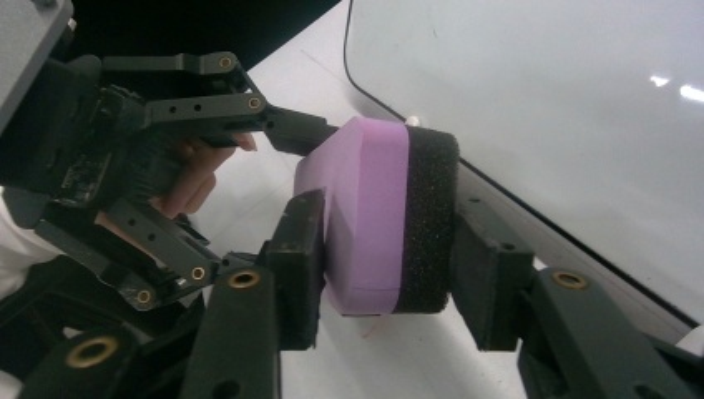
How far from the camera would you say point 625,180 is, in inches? Looks like 5.1 in.
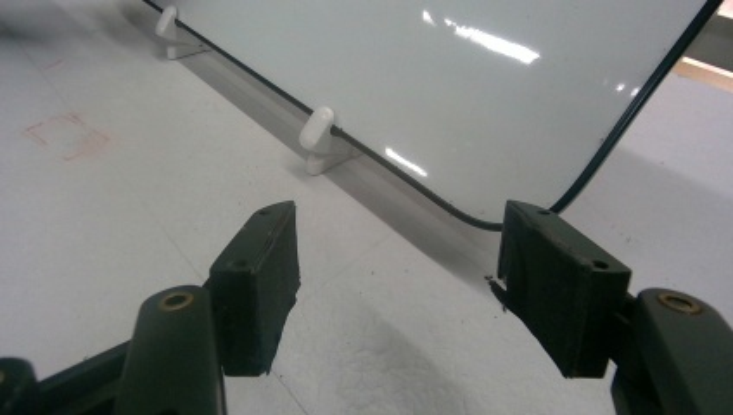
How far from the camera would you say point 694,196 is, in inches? Looks like 8.3 in.
